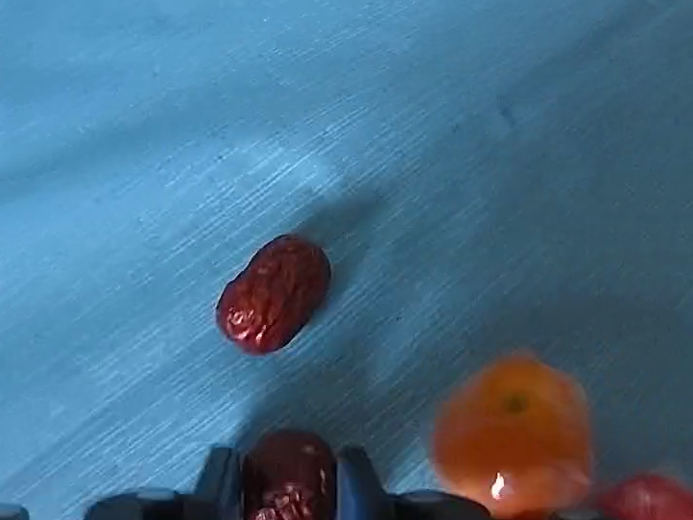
> Rotate this image 180 degrees: would the red fruit at column 656, row 505 then appear lower than the wrinkled dark red date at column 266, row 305?
no
> Which piece, left or right, would the red fruit at column 656, row 505 land in if the picture were sliced top to bottom at a point between the wrinkled dark red date and the red fruit at column 656, row 505?
right
> If the wrinkled dark red date is going to bump into the red fruit at column 656, row 505 by moving sideways, it has to move which way in the picture, left or right?
right
> Once the picture is rotated 180 degrees, which would have the larger top-origin y pixel value, the red fruit at column 656, row 505 or the wrinkled dark red date?
the wrinkled dark red date
